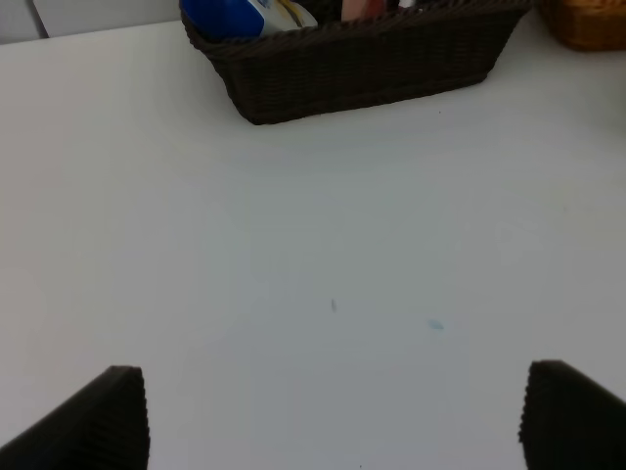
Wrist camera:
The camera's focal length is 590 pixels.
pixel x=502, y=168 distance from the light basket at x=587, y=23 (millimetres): 165
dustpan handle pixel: No dustpan handle in this image
